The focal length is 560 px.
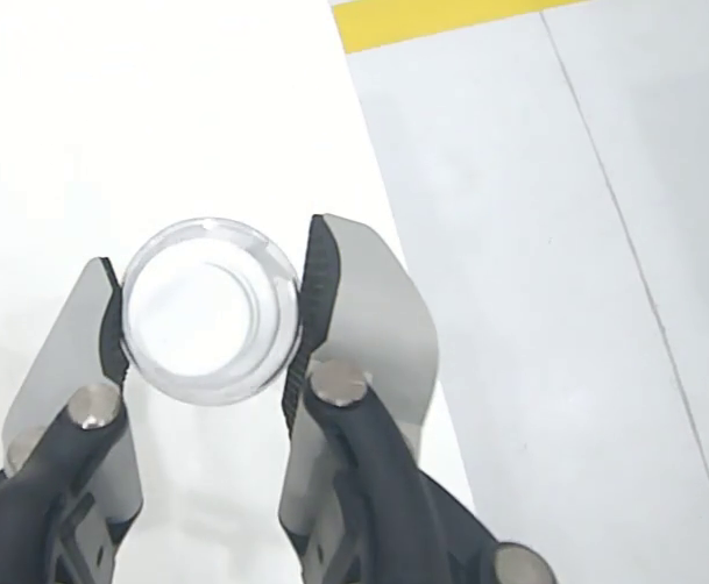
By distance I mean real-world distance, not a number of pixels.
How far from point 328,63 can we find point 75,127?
0.13m

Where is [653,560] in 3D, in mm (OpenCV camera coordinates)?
(394, 362, 864)

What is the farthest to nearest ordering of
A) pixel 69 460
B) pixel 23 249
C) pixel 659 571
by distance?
1. pixel 659 571
2. pixel 23 249
3. pixel 69 460

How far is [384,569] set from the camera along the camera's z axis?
6.9 centimetres

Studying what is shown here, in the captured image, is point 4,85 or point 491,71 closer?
point 4,85

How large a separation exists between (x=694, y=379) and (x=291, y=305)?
94.4cm

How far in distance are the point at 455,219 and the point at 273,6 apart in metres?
0.65

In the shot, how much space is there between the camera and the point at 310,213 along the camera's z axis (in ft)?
0.88

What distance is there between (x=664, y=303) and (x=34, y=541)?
98.3 cm

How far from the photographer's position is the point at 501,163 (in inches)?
36.23

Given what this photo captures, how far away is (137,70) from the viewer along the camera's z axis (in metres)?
0.26

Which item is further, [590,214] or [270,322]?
[590,214]

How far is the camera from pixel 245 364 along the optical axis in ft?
0.35

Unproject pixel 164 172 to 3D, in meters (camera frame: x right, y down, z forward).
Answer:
(-0.093, -0.055, 0.261)

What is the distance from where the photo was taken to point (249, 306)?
10.7cm

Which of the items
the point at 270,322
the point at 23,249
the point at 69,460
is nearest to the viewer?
the point at 69,460

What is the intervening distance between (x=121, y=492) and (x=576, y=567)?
2.940ft

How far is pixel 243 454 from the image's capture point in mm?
254

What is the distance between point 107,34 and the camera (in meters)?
0.26

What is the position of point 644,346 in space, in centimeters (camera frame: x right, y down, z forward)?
(40.9, 8.1, 90.6)

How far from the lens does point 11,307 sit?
244 mm

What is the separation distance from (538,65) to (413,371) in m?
0.98

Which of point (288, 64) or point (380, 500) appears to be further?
point (288, 64)
